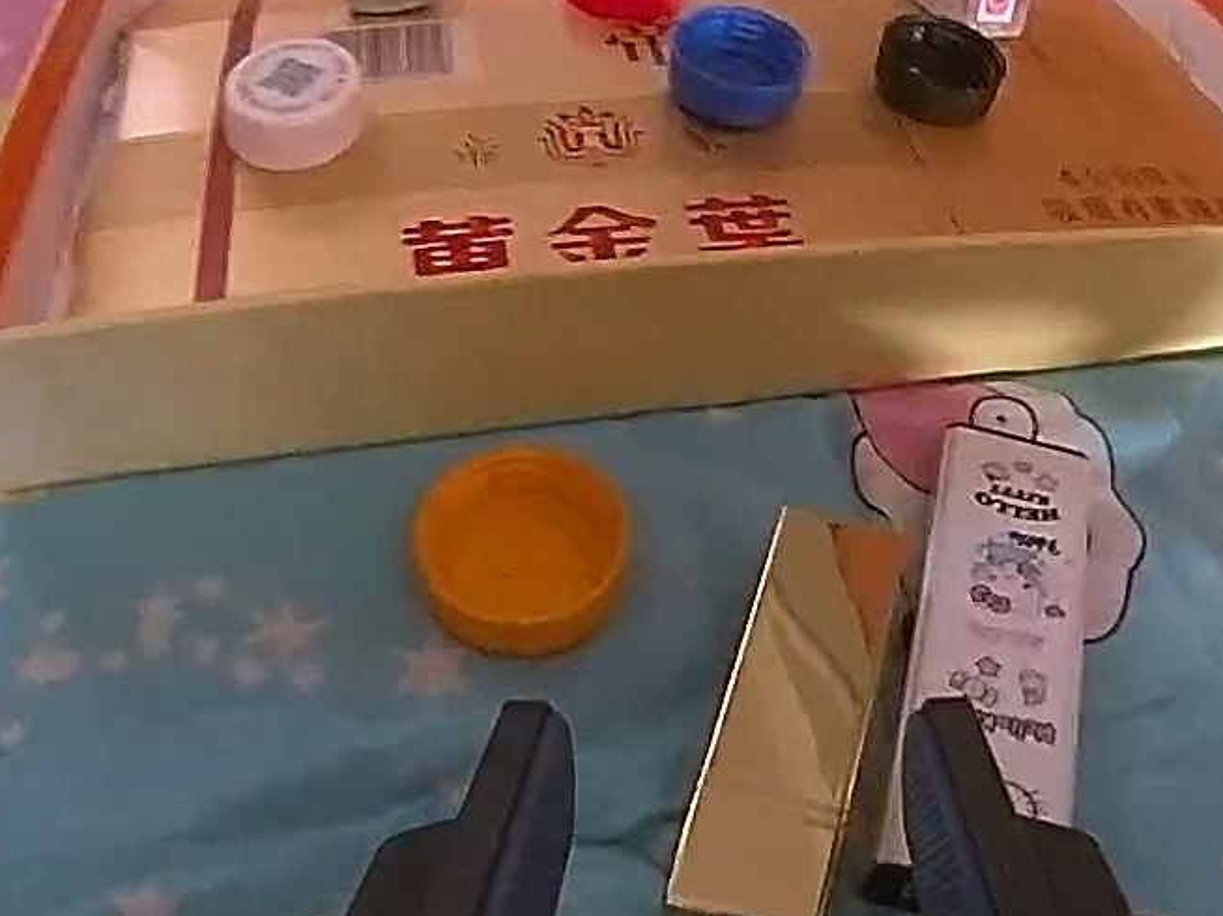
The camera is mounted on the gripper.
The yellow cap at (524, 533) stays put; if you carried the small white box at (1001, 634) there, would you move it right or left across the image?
left
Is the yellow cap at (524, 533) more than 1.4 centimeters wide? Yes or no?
Yes.
